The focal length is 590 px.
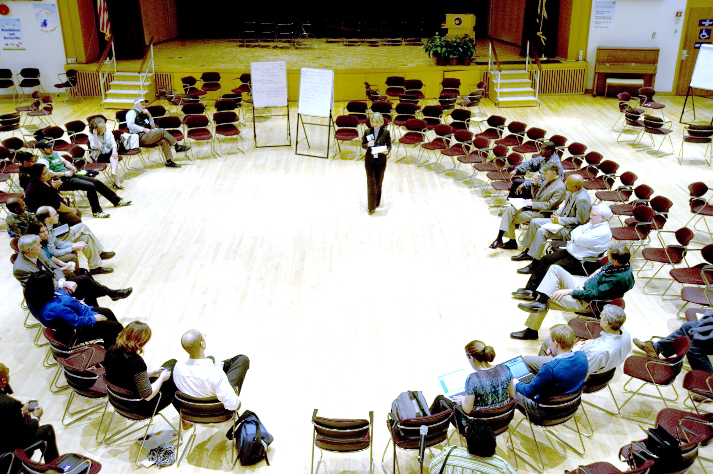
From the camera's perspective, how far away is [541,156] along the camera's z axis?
8578 millimetres

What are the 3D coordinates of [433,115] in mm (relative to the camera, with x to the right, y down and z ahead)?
(1511, -2378, 11484)

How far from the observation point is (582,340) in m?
5.26

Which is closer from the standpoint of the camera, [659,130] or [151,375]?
[151,375]

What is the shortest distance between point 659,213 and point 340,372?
4.82 metres

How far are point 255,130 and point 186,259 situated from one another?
200 inches

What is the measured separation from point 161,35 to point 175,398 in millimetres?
18133

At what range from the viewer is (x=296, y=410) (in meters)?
5.07

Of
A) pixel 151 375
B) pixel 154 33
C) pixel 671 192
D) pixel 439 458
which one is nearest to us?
pixel 439 458

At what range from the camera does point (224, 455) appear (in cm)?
463

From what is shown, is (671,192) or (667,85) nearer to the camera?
(671,192)

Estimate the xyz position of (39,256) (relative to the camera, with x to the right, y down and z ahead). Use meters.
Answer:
(-3.16, 0.19, 5.85)

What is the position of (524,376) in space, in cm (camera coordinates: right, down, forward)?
(139, 115, 486)

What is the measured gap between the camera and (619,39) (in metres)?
15.6

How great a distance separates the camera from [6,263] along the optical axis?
7.61m

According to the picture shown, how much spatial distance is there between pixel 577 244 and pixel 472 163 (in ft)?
12.3

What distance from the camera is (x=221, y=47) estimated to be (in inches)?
750

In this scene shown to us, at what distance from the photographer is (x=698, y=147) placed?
11.8 meters

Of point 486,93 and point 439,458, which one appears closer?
point 439,458

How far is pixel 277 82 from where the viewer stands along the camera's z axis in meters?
11.4

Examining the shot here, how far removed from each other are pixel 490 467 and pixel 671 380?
2.28 meters

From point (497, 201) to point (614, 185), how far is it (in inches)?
94.5

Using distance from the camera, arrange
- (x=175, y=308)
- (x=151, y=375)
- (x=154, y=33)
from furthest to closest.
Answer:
(x=154, y=33), (x=175, y=308), (x=151, y=375)
